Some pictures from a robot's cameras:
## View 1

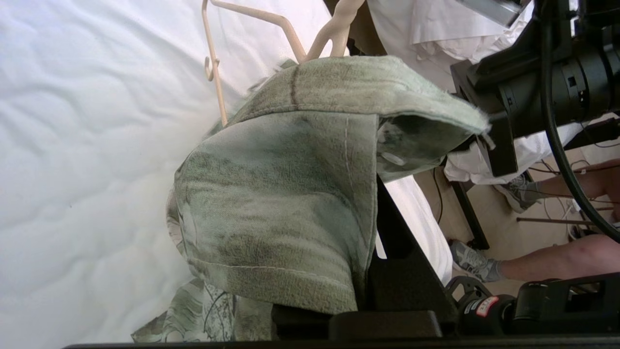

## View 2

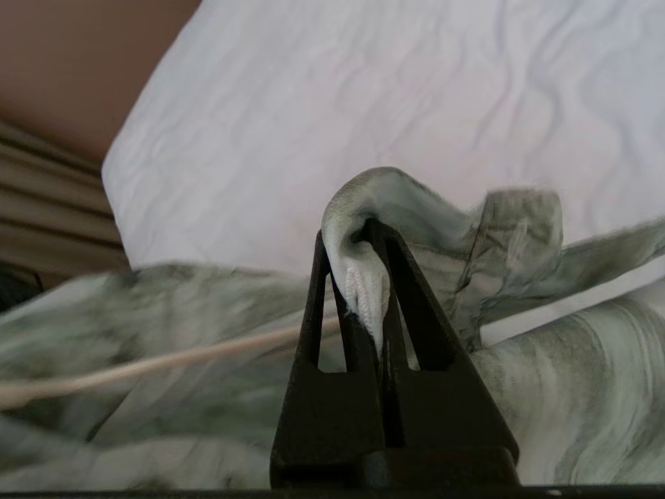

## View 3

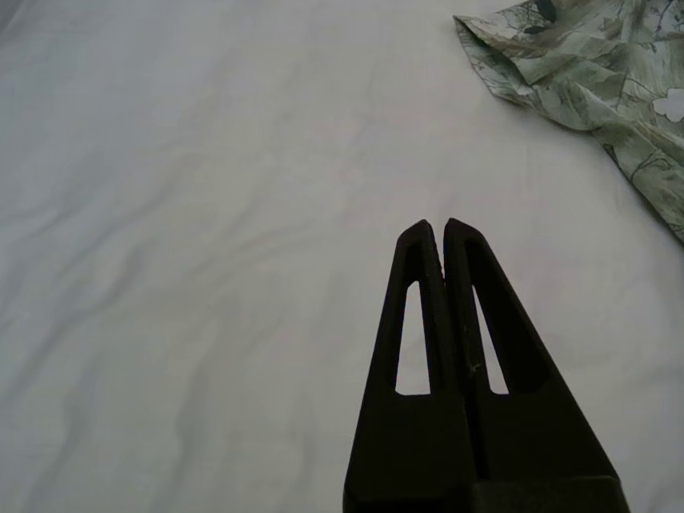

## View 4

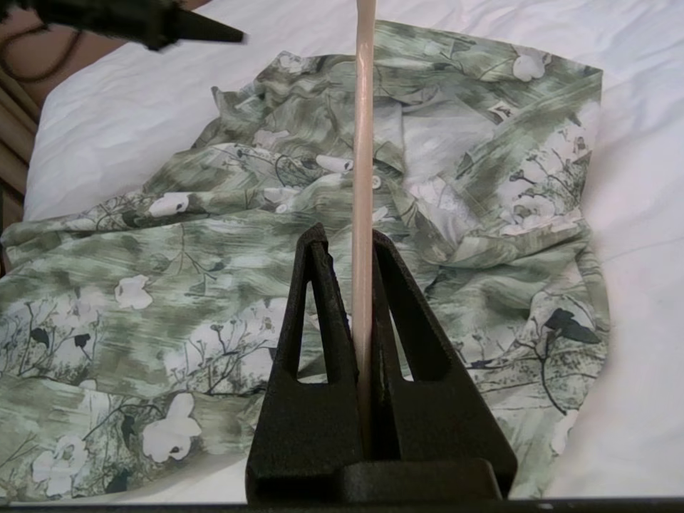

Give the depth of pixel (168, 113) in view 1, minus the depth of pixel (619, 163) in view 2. 7 centimetres
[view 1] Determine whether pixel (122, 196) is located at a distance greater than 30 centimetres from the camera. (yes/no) Yes
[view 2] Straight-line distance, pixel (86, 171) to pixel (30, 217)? Approx. 26 centimetres
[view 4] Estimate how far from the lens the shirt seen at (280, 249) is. Approx. 42 centimetres
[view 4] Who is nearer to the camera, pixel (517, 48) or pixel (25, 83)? Pixel (517, 48)
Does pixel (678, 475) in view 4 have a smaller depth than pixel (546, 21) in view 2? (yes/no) Yes
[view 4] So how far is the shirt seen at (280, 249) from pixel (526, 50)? Approx. 29 centimetres
